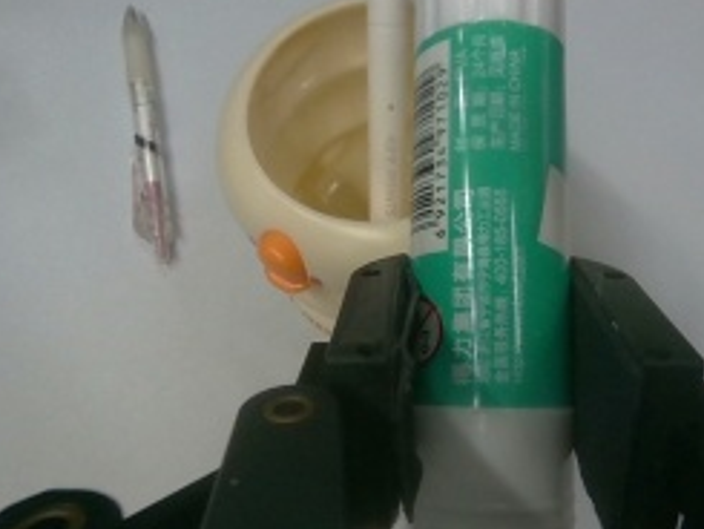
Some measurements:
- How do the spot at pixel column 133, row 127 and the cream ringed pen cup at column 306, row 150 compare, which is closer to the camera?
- the cream ringed pen cup at column 306, row 150
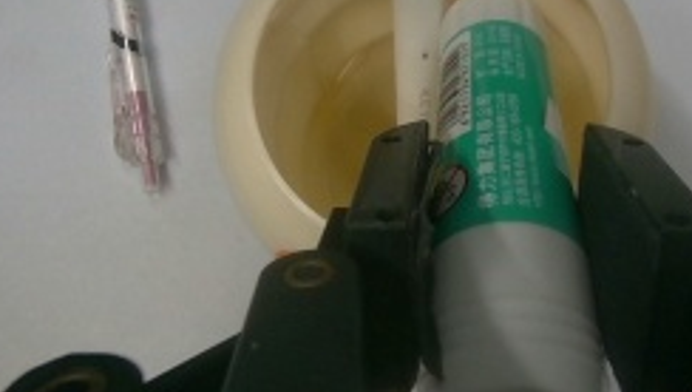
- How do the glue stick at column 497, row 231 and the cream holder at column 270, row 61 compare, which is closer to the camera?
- the glue stick
